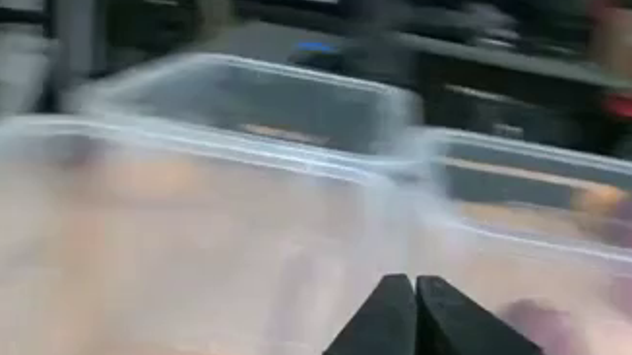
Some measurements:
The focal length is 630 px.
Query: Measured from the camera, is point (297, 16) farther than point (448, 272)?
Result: Yes.
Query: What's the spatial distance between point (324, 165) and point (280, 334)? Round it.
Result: ~5 in.
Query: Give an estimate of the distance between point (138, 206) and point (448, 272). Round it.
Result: ~7 in.
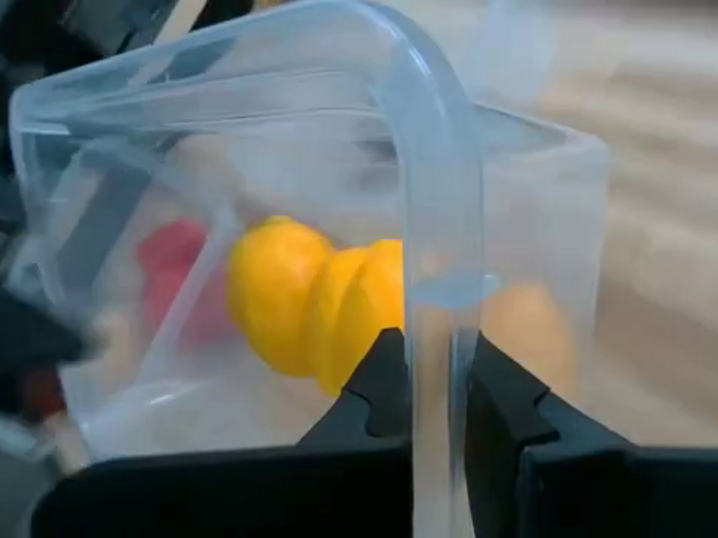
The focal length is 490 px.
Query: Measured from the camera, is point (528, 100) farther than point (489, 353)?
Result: Yes.
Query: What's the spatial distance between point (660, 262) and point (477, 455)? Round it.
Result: ~13 in.
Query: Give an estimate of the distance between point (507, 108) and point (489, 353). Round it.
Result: ~16 in.
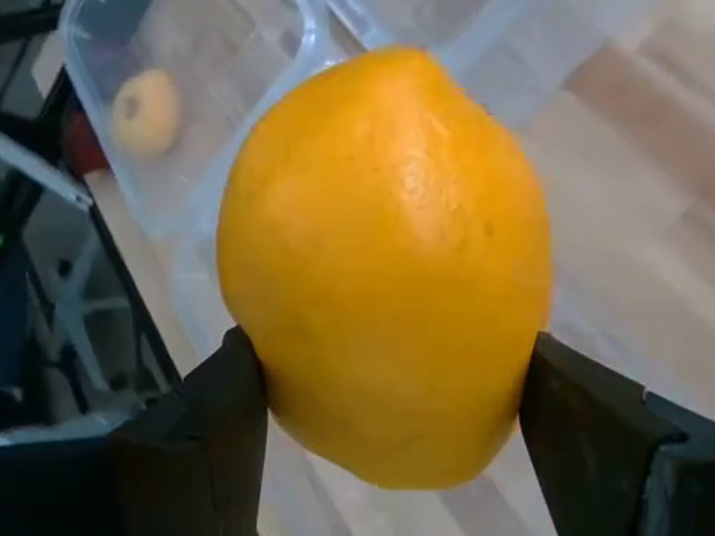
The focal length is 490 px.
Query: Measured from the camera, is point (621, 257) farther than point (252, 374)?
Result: Yes.
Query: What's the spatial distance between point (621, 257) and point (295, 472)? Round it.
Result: ~13 in.
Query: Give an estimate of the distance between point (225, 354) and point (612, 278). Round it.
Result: ~12 in.
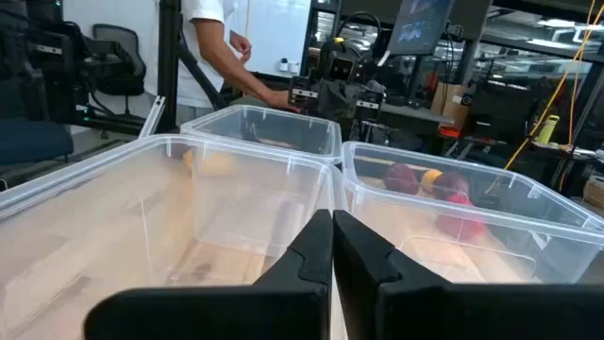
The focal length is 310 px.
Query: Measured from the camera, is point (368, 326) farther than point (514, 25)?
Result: No.
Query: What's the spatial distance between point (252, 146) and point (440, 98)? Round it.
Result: ~107 in.
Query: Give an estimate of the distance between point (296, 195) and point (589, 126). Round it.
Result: ~136 in.
